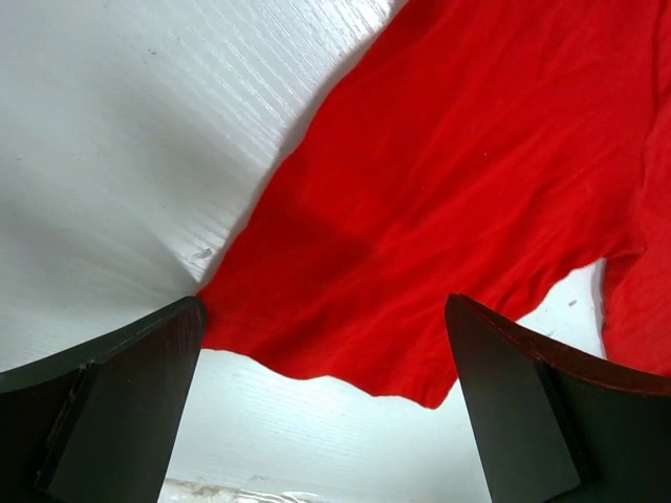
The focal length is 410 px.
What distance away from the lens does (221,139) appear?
122mm

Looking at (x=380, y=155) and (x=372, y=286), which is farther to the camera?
(x=372, y=286)

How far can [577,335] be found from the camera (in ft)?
0.906

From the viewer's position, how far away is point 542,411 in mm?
78

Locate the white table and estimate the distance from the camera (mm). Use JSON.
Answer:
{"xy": [104, 126], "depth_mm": 110}

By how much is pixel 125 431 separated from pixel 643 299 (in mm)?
317

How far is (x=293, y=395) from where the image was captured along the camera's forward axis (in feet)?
0.660

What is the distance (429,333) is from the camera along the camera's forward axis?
0.208 m

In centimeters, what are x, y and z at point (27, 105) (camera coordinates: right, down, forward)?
(-7.7, -3.8, 10.1)

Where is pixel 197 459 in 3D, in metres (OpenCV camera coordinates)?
(-0.070, 0.101, 0.203)

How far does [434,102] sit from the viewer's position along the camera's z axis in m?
0.140

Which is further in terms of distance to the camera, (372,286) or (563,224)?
(563,224)

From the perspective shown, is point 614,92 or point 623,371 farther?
point 614,92

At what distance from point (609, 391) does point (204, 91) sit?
0.115 m

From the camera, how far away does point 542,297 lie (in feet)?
0.731

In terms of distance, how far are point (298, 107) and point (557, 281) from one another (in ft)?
0.565

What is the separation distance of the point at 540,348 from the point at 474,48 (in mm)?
99

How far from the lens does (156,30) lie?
10.2cm
